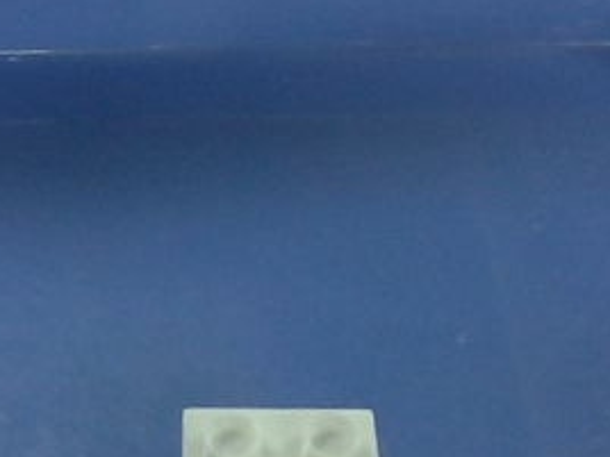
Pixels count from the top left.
How far does point (119, 323) lie from the point of view of this shot, in cm?
20.7

Which of these is closer to the viewer: point (269, 417) or point (130, 255)?
point (269, 417)

I need to know if point (385, 383) is closer than 50 cm to the camera. Answer yes or no.
yes

Can you tell how far point (44, 217) is from the camera, in cm?
22.3

